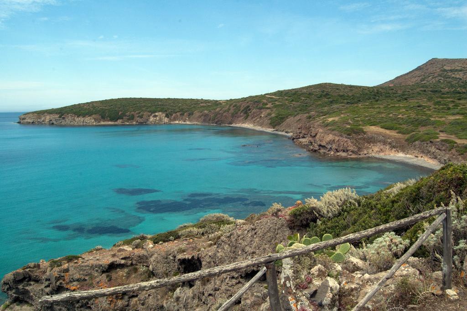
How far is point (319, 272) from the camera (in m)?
5.438
